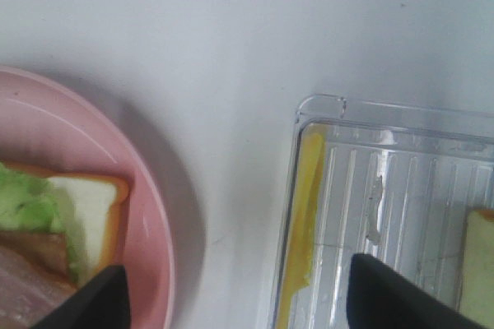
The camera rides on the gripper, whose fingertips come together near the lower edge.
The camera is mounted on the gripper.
Operator: what depth is the sandwich at (43, 225) at
Robot: That's 20.5 cm.
Operator: What is the full left/right, up/down, forward/back move of the jaws toward the plate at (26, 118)?
Robot: To get to the plate: 11.3 cm left, 2.9 cm up and 13.3 cm forward.
Operator: Which direction, left or right, aligns the end effector with the sandwich at (43, 225)?
Robot: Left, judging by the image.
